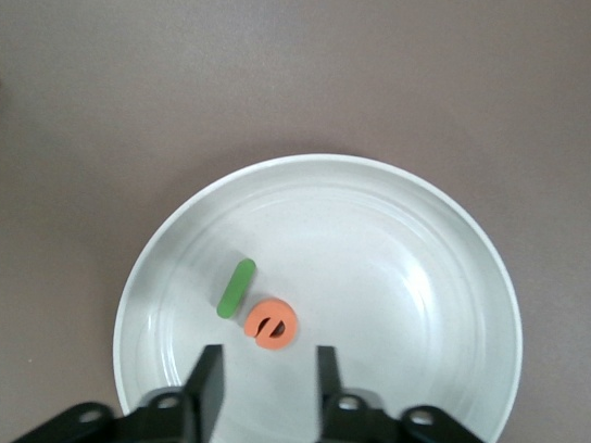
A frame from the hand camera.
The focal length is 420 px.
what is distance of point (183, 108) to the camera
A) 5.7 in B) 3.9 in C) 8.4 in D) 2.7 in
C) 8.4 in
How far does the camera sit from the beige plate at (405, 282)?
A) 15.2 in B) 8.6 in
B) 8.6 in
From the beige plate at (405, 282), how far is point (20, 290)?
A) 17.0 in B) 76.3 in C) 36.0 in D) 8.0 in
D) 8.0 in
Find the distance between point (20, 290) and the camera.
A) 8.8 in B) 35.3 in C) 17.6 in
A) 8.8 in
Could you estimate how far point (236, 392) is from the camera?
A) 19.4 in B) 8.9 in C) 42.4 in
B) 8.9 in
